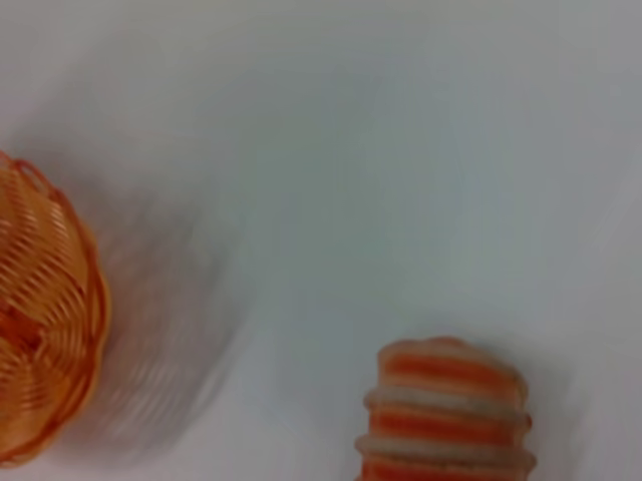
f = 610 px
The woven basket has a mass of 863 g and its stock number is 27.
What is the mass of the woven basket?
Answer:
The woven basket has a mass of 863 g.
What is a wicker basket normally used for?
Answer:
Holding or carrying small items
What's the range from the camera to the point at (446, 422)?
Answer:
Roughly 20.8 cm from the viewpoint.
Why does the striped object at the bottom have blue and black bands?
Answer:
Its bands aren't blue and black; they are orange-red and a pale greyish colour.
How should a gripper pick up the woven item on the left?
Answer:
Grip it gently by the rim so the woven strands don't get crushed or bent.
